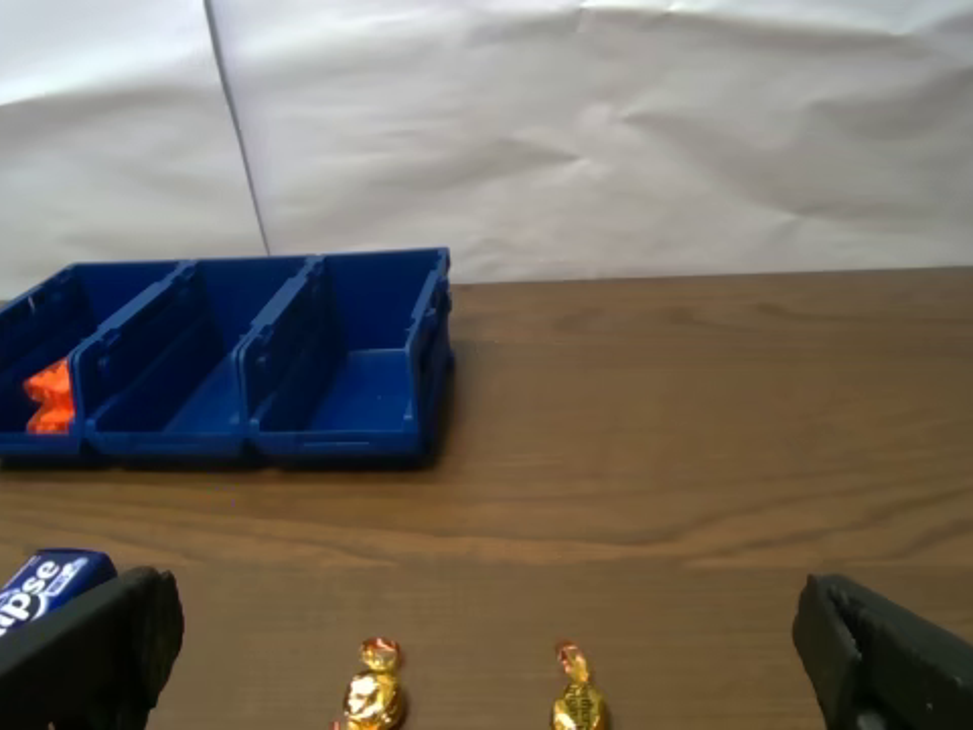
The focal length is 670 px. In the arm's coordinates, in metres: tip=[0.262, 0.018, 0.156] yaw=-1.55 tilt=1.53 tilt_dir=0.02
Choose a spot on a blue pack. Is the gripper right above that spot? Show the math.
Blue pack: at (17, 605)
Spot straight below the gripper: below the picture
Offset right in the picture ≈ -0.221 m
Offset up in the picture ≈ 0.119 m
Picture right, in the arm's axes = (cos(yaw), sin(yaw)) = (cos(-1.55), sin(-1.55)) = (0.021, -1.000)
Picture up, in the arm's axes = (-sin(yaw), cos(yaw)) = (1.000, 0.021)
Move = offset right × picture right + offset up × picture up = -0.221 × (0.021, -1.000) + 0.119 × (1.000, 0.021) = (0.114, 0.223) m
Goal = tip + move = (0.262, 0.018) + (0.114, 0.223) = (0.376, 0.241) m
Distance to move = √(0.114² + 0.223²) = 0.250 m
Lined up (within 0.02 m)? 0.250 ≥ 0.02, so no
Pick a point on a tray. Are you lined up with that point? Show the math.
Tray: at (357, 386)
Spot straight below the gripper: below the picture
Offset right in the picture ≈ -0.113 m
Offset up in the picture ≈ 0.314 m
Picture right, in the arm's axes = (cos(yaw), sin(yaw)) = (cos(-1.55), sin(-1.55)) = (0.021, -1.000)
Picture up, in the arm's axes = (-sin(yaw), cos(yaw)) = (1.000, 0.021)
Move = offset right × picture right + offset up × picture up = -0.113 × (0.021, -1.000) + 0.314 × (1.000, 0.021) = (0.312, 0.120) m
Goal = tip + move = (0.262, 0.018) + (0.312, 0.120) = (0.574, 0.138) m
Distance to move = √(0.312² + 0.120²) = 0.334 m
Lined up (within 0.02 m)? 0.334 ≥ 0.02, so no
